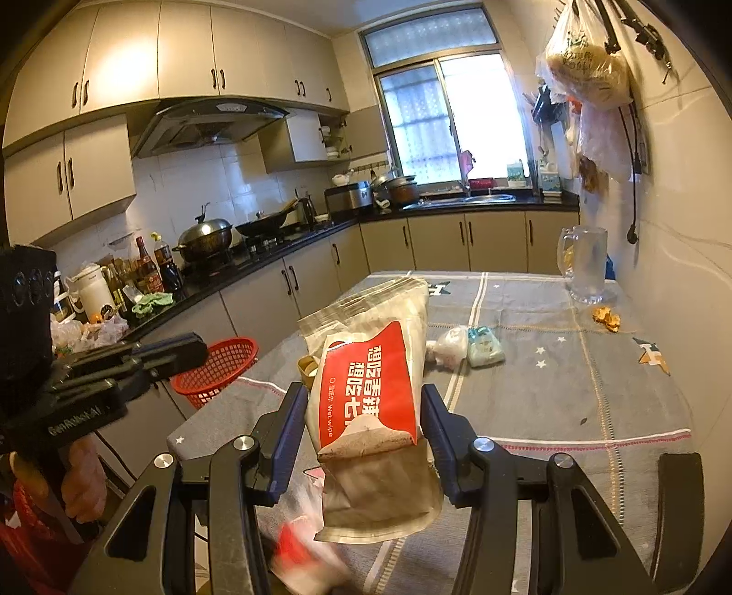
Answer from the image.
The distance from the camera to the point at (269,478) is 6.7 cm.
Seen from the camera, the point at (193,240) lies further off than the point at (382,493) by about 101.2 cm.
The point at (382,493) and the point at (285,123) sit about 201.1 cm from each other.
The additional distance from the camera to the point at (430,261), beyond the point at (204,345), is 158.7 cm.
The camera is separated from the point at (357,113) by 192.4 cm.
